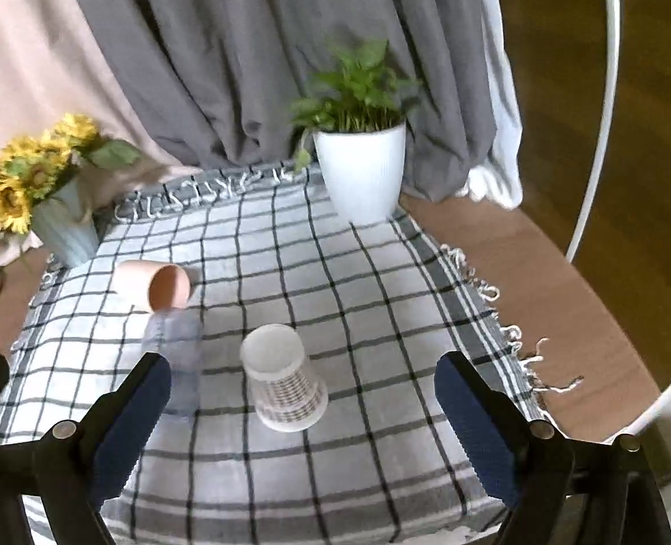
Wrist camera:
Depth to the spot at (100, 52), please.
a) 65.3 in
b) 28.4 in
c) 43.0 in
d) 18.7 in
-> d
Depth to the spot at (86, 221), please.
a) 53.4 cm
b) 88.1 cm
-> a
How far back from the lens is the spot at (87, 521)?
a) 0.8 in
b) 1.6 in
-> b
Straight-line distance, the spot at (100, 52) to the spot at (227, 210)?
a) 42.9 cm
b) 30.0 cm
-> a
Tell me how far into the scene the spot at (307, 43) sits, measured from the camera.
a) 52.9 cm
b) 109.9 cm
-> a
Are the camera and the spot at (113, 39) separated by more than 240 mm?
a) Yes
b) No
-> a
